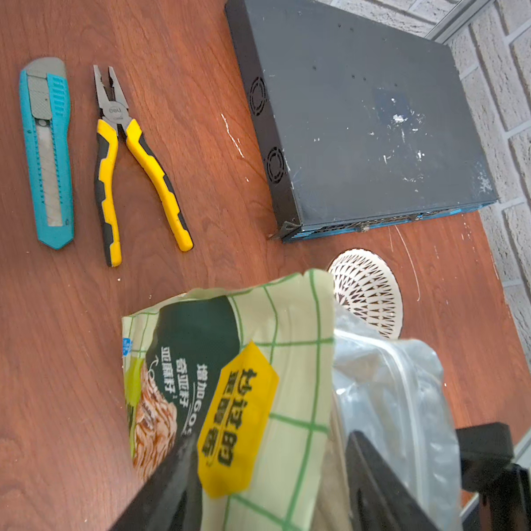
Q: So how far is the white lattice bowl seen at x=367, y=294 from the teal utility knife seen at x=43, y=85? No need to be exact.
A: 37 centimeters
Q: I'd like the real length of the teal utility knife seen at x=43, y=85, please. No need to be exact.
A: 16 centimeters
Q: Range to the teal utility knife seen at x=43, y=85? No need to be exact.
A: 25 centimeters
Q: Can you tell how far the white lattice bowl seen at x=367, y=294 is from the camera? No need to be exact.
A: 37 centimeters
